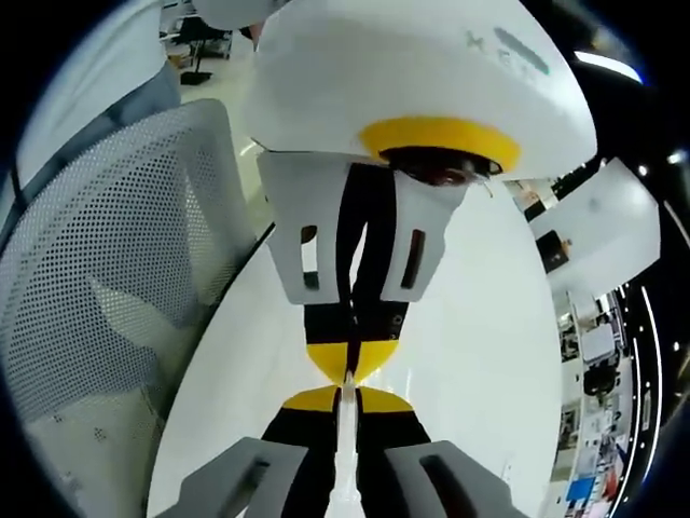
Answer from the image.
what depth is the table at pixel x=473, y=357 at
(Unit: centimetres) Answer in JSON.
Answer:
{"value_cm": 32.6}
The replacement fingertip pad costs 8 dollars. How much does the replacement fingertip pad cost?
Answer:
The replacement fingertip pad costs 8 dollars.
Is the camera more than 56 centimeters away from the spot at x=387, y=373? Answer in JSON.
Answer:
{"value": false}
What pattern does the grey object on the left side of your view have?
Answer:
Many small holes, like a mesh
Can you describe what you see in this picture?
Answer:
I see grey, black and yellow gripper fingers meeting over a white surface, with a mesh-like perforated object on the left and a cluttered indoor space in the background.
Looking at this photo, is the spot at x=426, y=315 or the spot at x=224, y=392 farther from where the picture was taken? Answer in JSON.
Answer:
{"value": "spot at x=426, y=315"}
